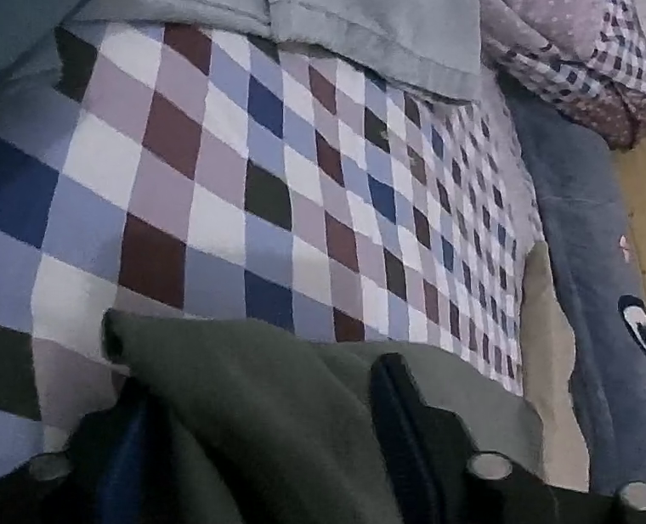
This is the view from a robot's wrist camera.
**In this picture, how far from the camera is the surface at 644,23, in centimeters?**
about 128.2 cm

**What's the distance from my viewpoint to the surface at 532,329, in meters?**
about 0.569 m

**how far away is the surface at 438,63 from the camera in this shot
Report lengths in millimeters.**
about 370 mm

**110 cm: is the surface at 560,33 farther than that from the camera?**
no

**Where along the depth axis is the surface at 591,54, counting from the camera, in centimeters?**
about 83.2 cm

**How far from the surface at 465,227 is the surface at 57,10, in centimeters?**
about 38.5 cm

